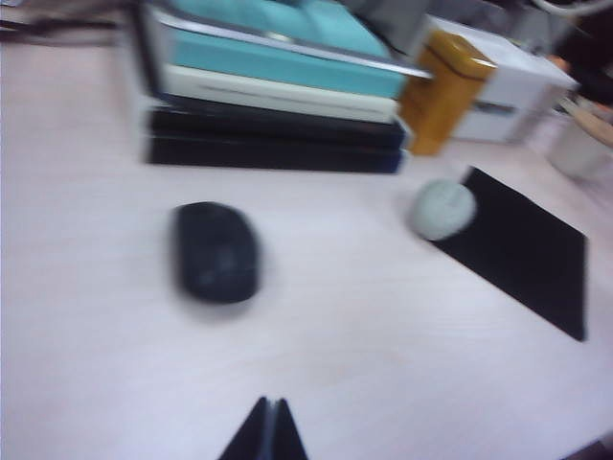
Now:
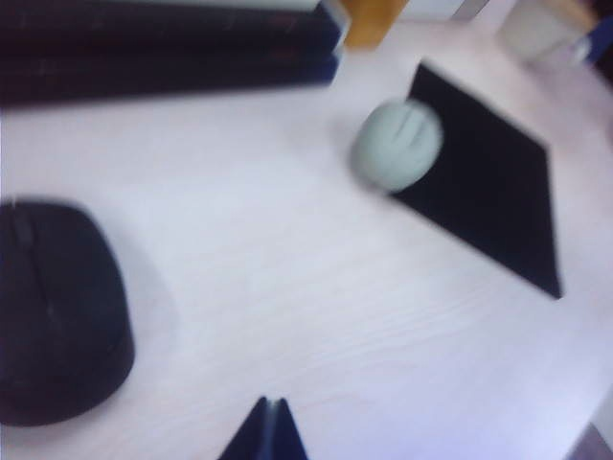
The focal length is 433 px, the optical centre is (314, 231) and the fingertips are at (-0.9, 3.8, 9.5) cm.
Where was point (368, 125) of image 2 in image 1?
[420, 193]
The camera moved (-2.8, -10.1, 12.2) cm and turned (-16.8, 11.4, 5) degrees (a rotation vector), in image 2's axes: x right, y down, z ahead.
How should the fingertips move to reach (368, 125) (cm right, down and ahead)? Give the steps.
In image 1: (420, 193)
Lens distortion: small
Without the rotation = (420, 193) rotated by (16.8, -11.4, -5) degrees = (326, 55)
Parallax in y = 55 - 125 = -70 px
Pixels from centre = 55 - 231 = -176 px
Depth = (focal length * move down - pixels from centre * move ahead) / parallax = (433 * (-10.1) - (-176) * 12.2) / (-70) = (-4373.3 - (-2147.2)) / (-70) = -2226.1 / (-70) = 31.8 cm
Right of the camera = (x - centre x) * depth / focal length = (368 - 314) * 31.8 / 433 = 4.0 cm
Down from the camera = (y - centre y) * depth / focal length = (125 - 231) * 31.8 / 433 = -7.8 cm
Offset = (right, down, depth) - fingertips = (4.0, -7.8, 31.8) - (-0.9, 3.8, 9.5) = (4.9, -11.6, 22.3) cm
Between the fingers? no
